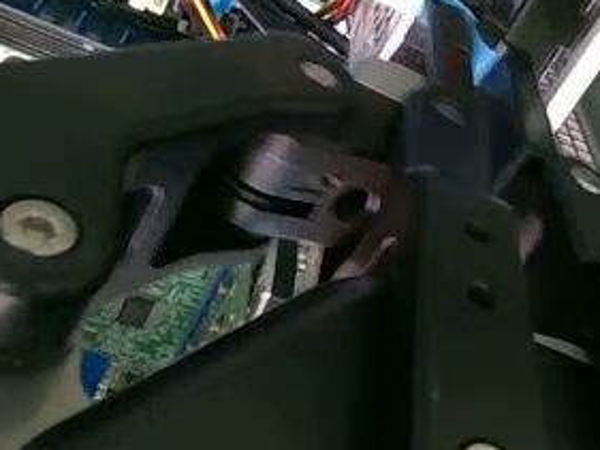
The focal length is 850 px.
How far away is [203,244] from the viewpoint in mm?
106

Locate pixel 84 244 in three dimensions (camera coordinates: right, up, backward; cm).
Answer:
(-1.8, -0.1, -7.4)

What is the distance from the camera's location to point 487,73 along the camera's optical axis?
0.14m

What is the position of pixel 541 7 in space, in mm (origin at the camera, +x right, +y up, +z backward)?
(51, 46, -172)

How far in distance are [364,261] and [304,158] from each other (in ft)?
0.05

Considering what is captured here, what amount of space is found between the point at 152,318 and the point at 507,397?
368 millimetres

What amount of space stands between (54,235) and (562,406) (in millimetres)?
52

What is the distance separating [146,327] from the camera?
43.2 centimetres

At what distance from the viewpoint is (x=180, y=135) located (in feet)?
0.30

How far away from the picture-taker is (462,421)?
6.8 cm

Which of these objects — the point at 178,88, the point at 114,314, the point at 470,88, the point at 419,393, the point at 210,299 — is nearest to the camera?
the point at 419,393

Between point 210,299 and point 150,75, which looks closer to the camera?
point 150,75

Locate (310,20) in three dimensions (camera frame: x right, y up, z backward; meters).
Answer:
(0.003, 0.065, -0.265)

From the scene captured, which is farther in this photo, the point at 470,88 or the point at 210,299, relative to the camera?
the point at 210,299

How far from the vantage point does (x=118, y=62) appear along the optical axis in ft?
0.32

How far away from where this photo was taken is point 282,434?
2.80 inches

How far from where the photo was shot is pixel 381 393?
0.256 ft

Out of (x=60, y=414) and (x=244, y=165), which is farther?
(x=244, y=165)

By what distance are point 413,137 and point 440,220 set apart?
2.1 centimetres

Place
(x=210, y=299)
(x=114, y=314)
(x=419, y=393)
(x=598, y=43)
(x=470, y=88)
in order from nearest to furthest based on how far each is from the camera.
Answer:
(x=419, y=393)
(x=470, y=88)
(x=598, y=43)
(x=210, y=299)
(x=114, y=314)

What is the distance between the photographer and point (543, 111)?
0.14 meters

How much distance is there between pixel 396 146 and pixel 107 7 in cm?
23.1

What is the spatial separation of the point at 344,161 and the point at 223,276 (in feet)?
0.93
